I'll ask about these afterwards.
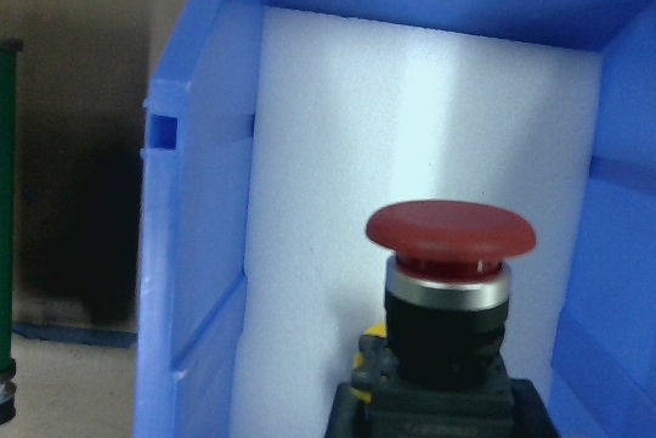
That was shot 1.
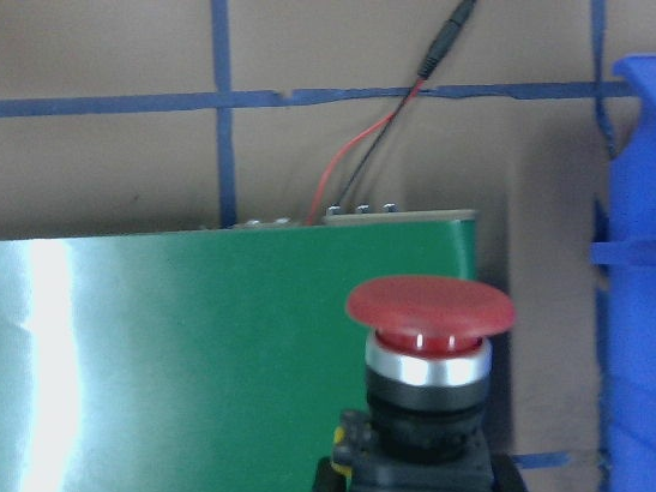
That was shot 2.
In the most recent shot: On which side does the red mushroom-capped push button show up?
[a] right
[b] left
a
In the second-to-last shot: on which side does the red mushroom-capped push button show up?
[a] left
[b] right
b
